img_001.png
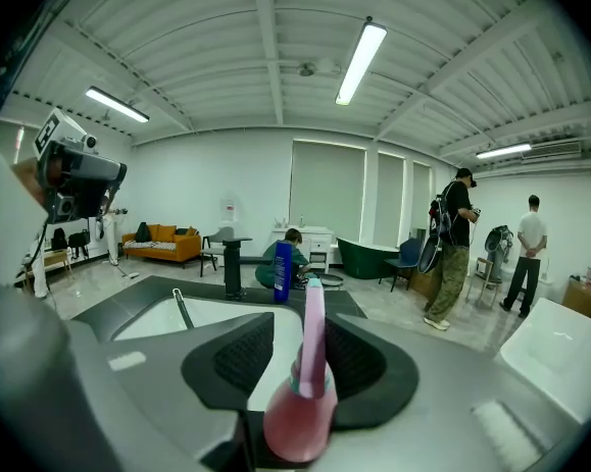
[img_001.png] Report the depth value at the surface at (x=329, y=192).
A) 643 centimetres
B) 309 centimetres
B) 309 centimetres
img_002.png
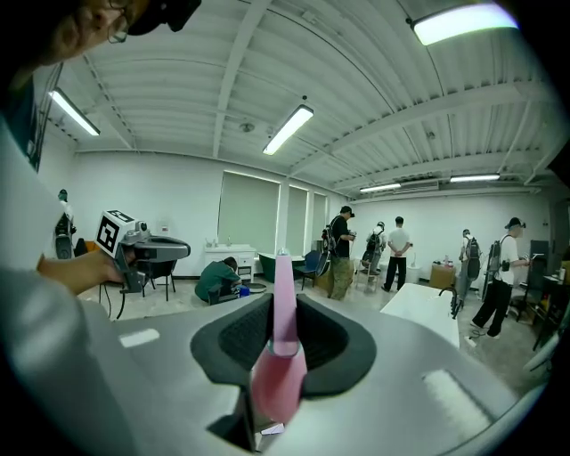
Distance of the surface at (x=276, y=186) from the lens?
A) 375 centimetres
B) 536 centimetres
A) 375 centimetres
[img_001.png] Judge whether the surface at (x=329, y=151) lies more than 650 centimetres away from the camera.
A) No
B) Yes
A) No
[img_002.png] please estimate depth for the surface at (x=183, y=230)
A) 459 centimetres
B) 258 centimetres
B) 258 centimetres
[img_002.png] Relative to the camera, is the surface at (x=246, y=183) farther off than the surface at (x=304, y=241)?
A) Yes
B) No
B) No
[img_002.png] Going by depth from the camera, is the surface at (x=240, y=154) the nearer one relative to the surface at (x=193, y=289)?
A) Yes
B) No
B) No
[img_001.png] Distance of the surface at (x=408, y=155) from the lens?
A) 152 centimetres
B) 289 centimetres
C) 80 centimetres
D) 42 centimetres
B) 289 centimetres
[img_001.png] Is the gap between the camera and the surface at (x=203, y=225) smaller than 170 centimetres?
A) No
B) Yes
A) No
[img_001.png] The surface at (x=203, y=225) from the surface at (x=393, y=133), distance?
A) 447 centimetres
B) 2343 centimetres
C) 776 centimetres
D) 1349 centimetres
A) 447 centimetres
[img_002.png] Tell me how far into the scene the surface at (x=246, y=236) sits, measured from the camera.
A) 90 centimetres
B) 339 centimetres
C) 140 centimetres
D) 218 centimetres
B) 339 centimetres
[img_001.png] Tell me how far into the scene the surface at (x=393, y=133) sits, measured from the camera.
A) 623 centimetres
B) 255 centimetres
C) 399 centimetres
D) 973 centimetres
B) 255 centimetres
